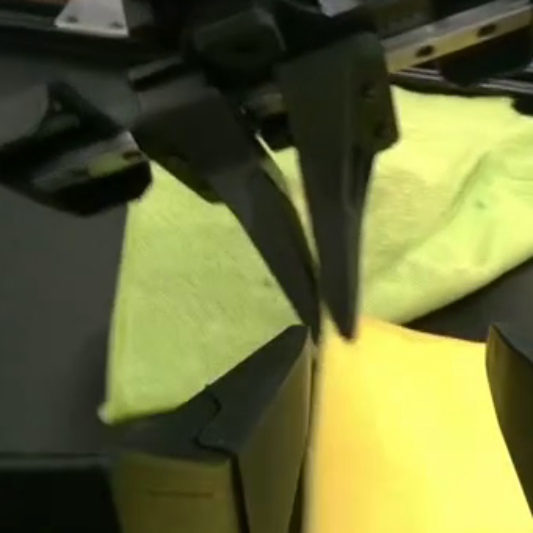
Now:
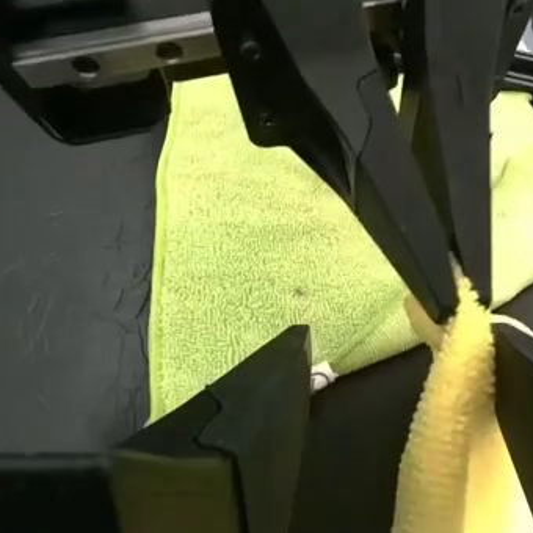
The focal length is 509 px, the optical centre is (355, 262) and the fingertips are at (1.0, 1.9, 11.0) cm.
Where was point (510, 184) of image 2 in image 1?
[487, 177]
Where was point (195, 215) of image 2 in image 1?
[166, 219]
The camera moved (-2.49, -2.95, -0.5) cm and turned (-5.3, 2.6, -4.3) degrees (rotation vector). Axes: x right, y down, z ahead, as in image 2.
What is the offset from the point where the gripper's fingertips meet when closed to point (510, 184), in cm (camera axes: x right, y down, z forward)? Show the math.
Match in image 1: (487, 177)
Lens distortion: small
Corrected for the turn = (487, 177) rotated by (5.3, -2.6, 4.3) degrees = (473, 138)
Shift in y = 138 - 184 = -46 px
Pixels from centre = 138 - 262 = -124 px
Depth = (focal length * move down - pixels from centre * move ahead) / shift = (509 * (-2.95) - (-124) * (-0.5)) / (-46) = (-1501.55 - 62) / (-46) = -1563.55 / (-46) = 34.0 cm
Right of the camera = (x - centre x) * depth / focal length = (510 - 355) * 34.0 / 509 = 10.4 cm
Down from the camera = (y - centre y) * depth / focal length = (184 - 262) * 34.0 / 509 = -5.2 cm
From the fingertips = (right, down, depth) - fingertips = (10.4, -5.2, 34.0) - (1.0, 1.9, 11.0) = (9.4, -7.1, 23.0) cm
Between the fingers? no
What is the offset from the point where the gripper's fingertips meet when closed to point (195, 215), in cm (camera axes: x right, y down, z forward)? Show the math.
Match in image 1: (166, 219)
Lens distortion: small
Corrected for the turn = (166, 219) rotated by (5.3, -2.6, 4.3) degrees = (142, 154)
Shift in y = 154 - 215 = -61 px
Pixels from centre = 154 - 262 = -108 px
Depth = (focal length * move down - pixels from centre * move ahead) / shift = (509 * (-2.95) - (-108) * (-0.5)) / (-61) = (-1501.55 - 54) / (-61) = -1555.55 / (-61) = 25.5 cm
Right of the camera = (x - centre x) * depth / focal length = (195 - 355) * 25.5 / 509 = -8.0 cm
Down from the camera = (y - centre y) * depth / focal length = (215 - 262) * 25.5 / 509 = -2.4 cm
From the fingertips = (right, down, depth) - fingertips = (-8.0, -2.4, 25.5) - (1.0, 1.9, 11.0) = (-9.0, -4.3, 14.5) cm
Between the fingers? no
